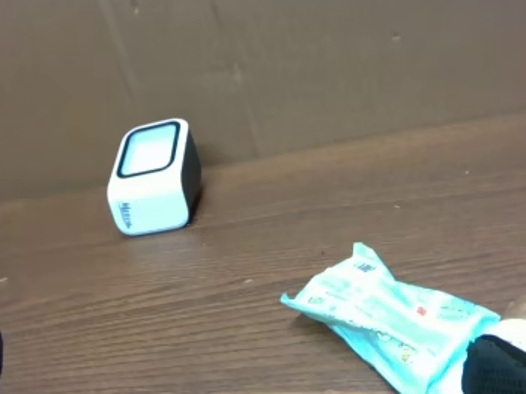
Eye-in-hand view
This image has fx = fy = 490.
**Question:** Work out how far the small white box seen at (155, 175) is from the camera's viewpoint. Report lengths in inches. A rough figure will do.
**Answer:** 21

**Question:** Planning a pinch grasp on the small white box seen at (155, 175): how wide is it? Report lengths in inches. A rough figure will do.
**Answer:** 4

